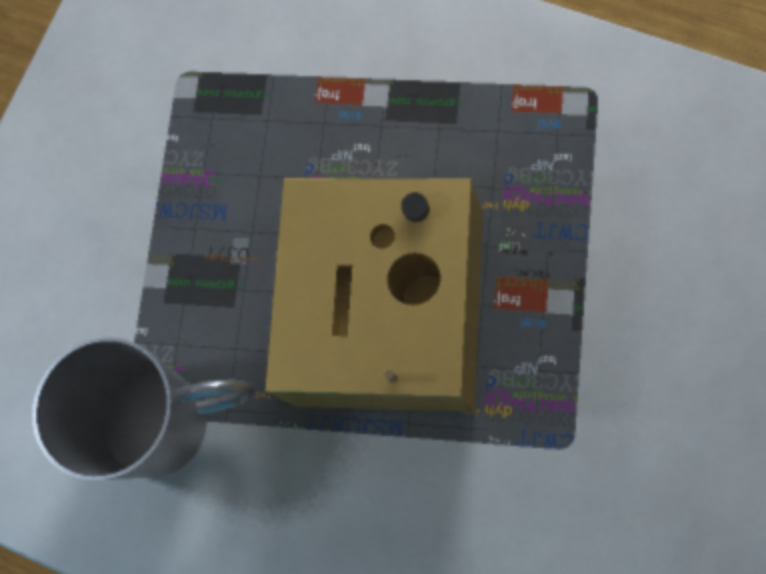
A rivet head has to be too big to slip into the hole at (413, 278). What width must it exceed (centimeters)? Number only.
3.6
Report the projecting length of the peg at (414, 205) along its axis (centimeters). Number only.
0.9
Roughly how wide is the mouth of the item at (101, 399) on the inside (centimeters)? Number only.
8.7
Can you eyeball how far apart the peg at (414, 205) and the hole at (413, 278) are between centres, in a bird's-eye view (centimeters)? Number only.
4.7
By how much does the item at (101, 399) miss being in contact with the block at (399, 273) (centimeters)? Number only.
1.8
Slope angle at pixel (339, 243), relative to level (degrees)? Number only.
0
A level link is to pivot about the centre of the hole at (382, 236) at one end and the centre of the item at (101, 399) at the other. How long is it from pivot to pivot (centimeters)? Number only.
21.1
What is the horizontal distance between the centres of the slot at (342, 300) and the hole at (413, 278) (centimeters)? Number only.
4.9
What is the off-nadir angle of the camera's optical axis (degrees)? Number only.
17
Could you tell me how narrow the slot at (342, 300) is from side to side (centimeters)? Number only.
1.1
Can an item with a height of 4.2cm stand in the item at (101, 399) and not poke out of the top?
Yes
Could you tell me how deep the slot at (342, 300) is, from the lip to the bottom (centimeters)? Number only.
2.0
